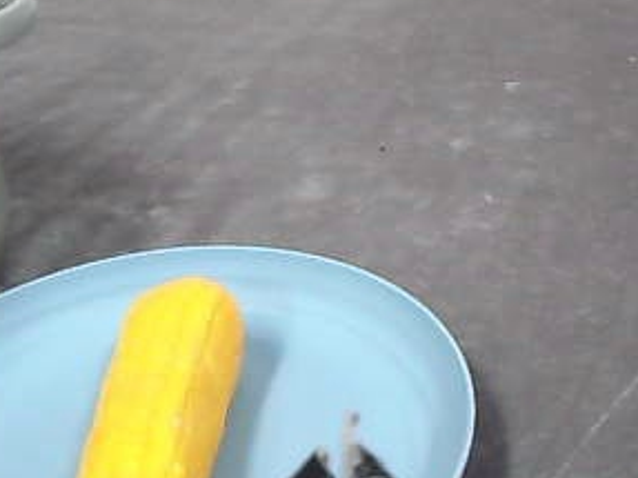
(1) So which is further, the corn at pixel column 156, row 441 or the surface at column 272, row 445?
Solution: the surface at column 272, row 445
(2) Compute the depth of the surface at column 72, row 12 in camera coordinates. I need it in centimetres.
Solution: 78.8 centimetres
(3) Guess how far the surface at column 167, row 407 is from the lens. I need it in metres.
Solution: 0.288 metres
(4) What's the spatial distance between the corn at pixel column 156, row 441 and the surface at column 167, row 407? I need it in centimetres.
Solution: 1.4 centimetres
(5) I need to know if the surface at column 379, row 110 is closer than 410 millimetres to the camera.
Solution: no
